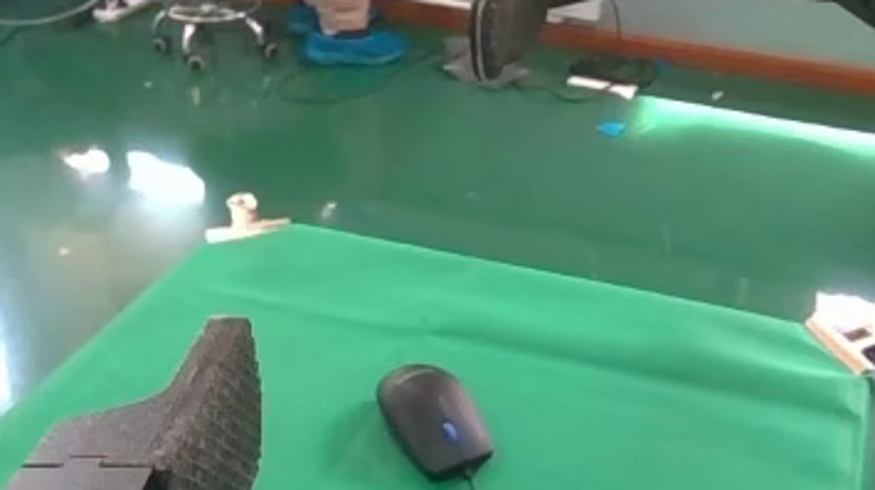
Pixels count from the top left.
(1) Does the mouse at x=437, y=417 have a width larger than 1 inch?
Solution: Yes
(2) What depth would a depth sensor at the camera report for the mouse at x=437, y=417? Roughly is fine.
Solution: 28 inches
